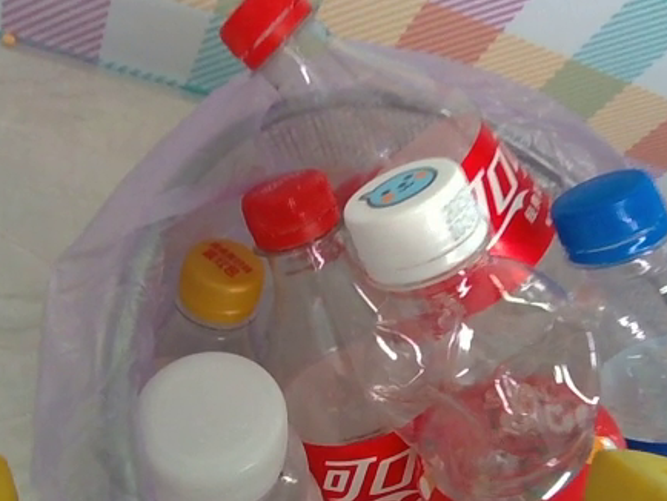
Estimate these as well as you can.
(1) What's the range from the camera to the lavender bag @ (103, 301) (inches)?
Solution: About 6.1in.
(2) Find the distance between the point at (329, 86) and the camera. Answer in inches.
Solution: Estimated at 8.6in.
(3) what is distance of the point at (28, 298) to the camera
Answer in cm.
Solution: It's roughly 41.6cm from the lens.
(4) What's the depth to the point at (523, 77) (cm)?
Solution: About 64.4cm from the camera.
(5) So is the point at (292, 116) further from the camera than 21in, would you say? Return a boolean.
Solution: false
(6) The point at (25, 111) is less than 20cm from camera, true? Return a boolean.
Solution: false
